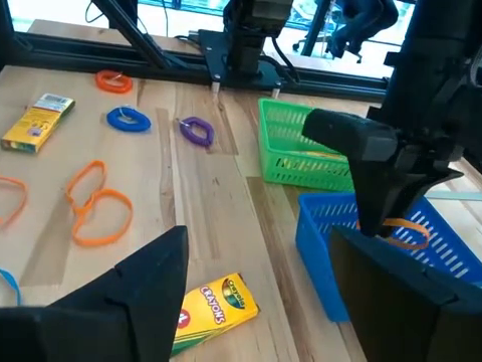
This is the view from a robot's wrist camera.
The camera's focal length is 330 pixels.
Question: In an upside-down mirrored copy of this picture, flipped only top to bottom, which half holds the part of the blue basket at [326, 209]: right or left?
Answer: right

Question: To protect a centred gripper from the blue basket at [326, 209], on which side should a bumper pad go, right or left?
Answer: right

